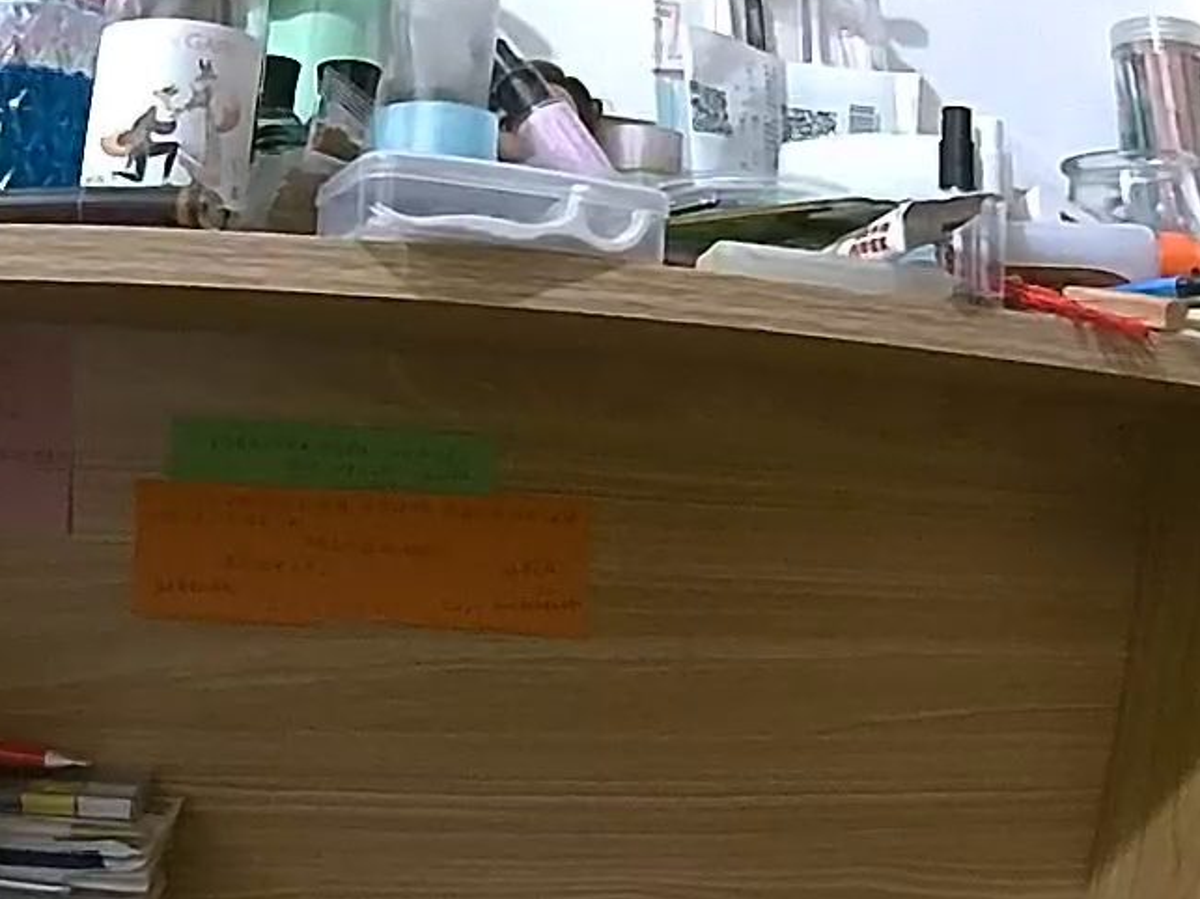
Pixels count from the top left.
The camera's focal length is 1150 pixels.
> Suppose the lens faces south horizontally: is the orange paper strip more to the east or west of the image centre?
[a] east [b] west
[a]
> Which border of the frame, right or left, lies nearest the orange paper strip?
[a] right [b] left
[b]
